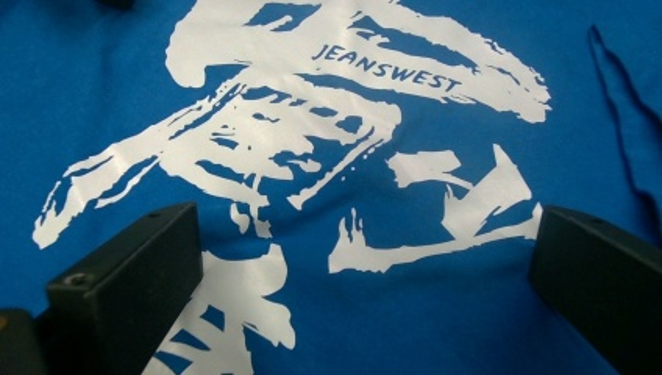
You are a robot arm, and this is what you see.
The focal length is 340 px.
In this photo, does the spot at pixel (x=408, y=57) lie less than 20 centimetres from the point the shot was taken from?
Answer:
yep
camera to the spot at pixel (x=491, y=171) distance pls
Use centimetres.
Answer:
11.0
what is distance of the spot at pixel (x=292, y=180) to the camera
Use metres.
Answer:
0.104
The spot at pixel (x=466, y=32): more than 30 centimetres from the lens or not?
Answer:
nope
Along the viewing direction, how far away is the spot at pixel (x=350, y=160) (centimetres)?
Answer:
11.0
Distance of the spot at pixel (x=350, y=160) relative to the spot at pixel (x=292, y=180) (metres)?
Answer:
0.020
